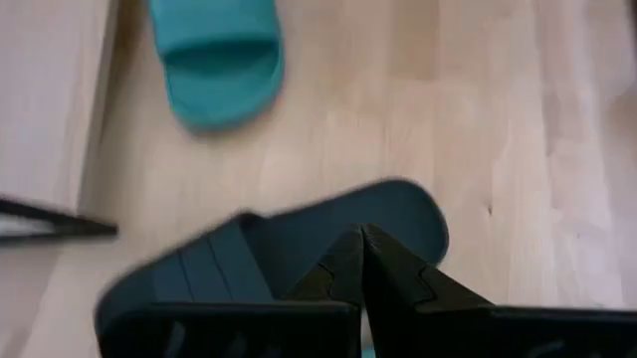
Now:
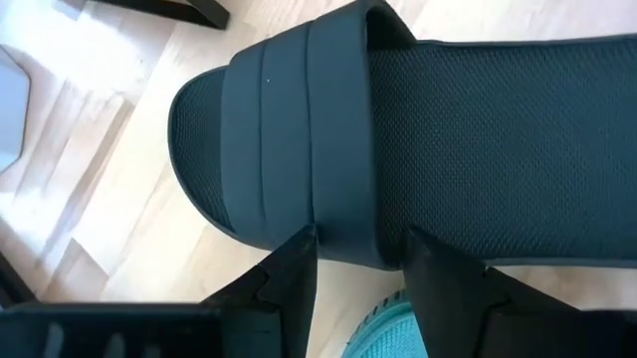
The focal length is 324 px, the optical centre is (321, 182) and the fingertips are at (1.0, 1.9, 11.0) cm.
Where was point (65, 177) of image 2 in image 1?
out of view
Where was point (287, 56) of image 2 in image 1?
[199, 255]
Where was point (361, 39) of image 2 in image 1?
[241, 232]
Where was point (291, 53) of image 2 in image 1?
[202, 253]
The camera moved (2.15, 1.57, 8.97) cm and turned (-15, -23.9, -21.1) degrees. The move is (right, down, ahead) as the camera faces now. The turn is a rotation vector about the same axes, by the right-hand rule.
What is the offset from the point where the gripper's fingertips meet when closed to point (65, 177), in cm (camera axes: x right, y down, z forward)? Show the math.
Same point in image 1: out of view, so can't triangulate
Depth ≈ 22.7 cm
Right of the camera ≈ -18.2 cm
Down from the camera ≈ -0.4 cm
Offset = (right, down, depth) − fingertips = (-18.2, -0.4, 22.7) − (1.0, 1.9, 11.0) = (-19.2, -2.3, 11.7) cm
Between the fingers? no
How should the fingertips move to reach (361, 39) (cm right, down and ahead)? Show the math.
Same point in image 1: (241, 232)
Lens distortion: small
Corrected for the turn = (241, 232) rotated by (15, 23.9, 21.1) degrees = (379, 140)
Parallax in y = 140 − 39 = 101 px
Pixels from centre = 140 − 182 = -42 px
Depth = (focal length × move down − pixels from centre × move ahead) / parallax = (324 × 1.57 − (-42) × 8.97) / 101 = (508.68 − (-376.74)) / 101 = 885.42 / 101 = 8.8 cm
Right of the camera = (x − centre x) × depth / focal length = (361 − 321) × 8.8 / 324 = 1.1 cm
Down from the camera = (y − centre y) × depth / focal length = (39 − 182) × 8.8 / 324 = -3.9 cm
Offset = (right, down, depth) − fingertips = (1.1, -3.9, 8.8) − (1.0, 1.9, 11.0) = (0.1, -5.8, -2.2) cm
Between the fingers? no
